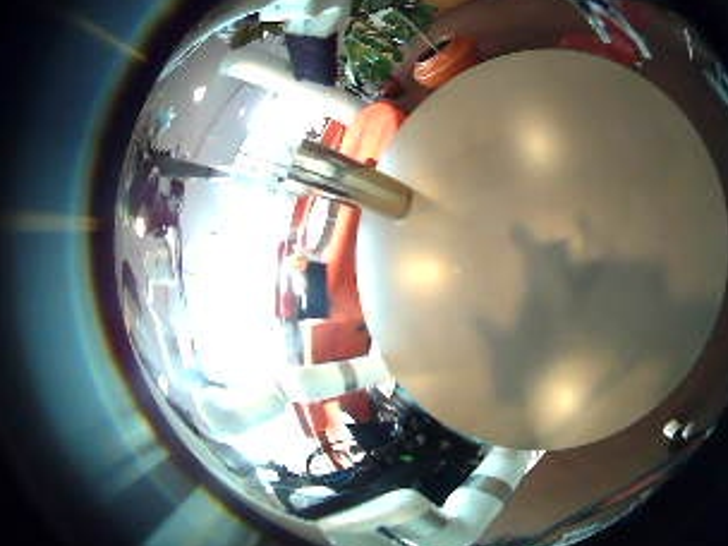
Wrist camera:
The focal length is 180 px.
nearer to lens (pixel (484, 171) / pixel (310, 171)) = pixel (484, 171)
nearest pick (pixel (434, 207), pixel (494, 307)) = pixel (494, 307)
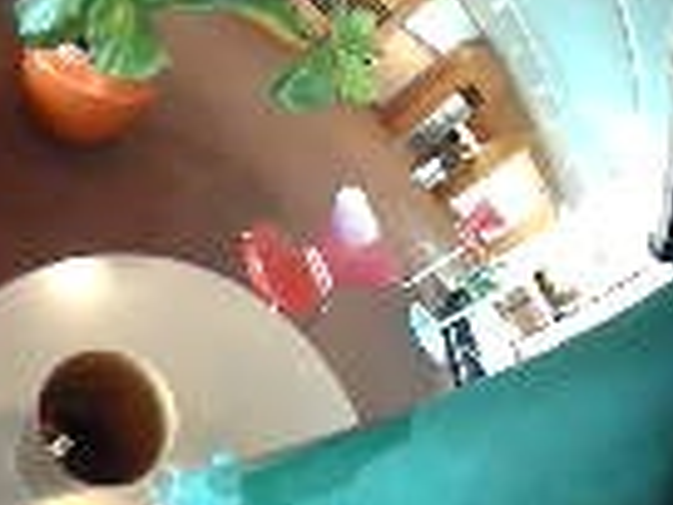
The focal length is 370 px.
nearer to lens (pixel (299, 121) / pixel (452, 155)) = pixel (299, 121)
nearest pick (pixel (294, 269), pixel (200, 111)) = pixel (294, 269)
